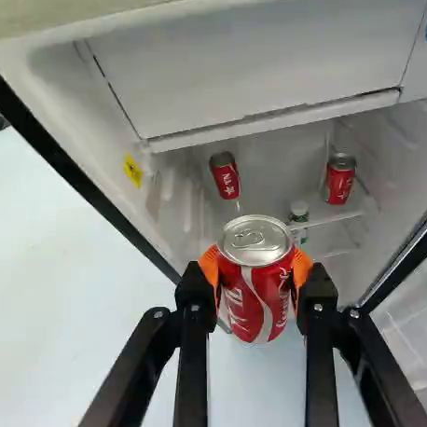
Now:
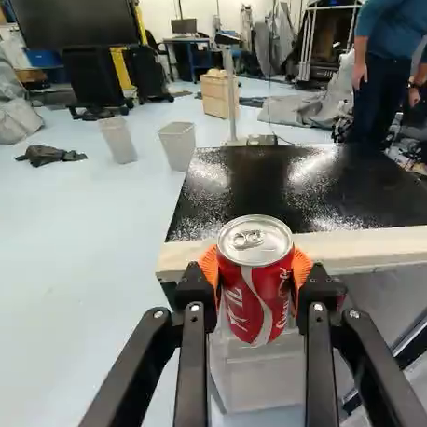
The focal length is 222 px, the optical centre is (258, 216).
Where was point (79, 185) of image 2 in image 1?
hidden
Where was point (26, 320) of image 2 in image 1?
[14, 277]
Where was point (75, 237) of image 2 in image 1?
[51, 191]
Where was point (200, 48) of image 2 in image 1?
out of view
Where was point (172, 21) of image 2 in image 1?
out of view
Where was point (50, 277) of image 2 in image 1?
[32, 234]
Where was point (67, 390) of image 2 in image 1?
[66, 335]
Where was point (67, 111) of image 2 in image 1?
hidden
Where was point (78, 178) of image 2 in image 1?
hidden
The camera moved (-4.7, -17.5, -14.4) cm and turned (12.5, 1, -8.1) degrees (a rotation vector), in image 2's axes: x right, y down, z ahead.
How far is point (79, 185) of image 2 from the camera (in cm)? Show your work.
Match in image 1: hidden, so can't triangulate
Depth ≈ 194.7 cm
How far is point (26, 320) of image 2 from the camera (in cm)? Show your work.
Match in image 1: (14, 277)
Lens distortion: too large to triangulate
Depth ≈ 101.5 cm
